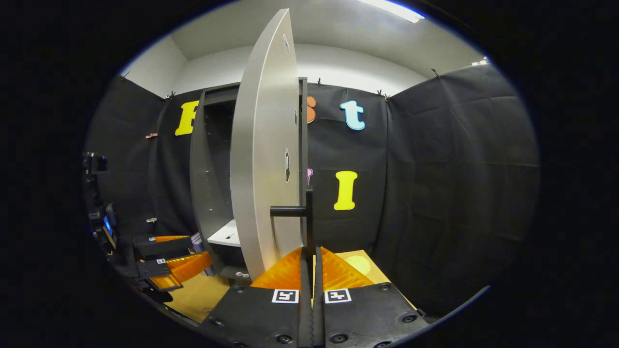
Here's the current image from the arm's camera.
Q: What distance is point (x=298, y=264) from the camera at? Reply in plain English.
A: 10.6cm or so.
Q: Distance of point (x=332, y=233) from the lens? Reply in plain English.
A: Estimated at 108.2cm.
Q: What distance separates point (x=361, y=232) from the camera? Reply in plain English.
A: Roughly 112.0cm.
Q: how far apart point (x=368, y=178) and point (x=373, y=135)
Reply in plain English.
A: Around 37.7cm.
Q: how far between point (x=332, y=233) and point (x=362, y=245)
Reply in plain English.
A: 32.1cm
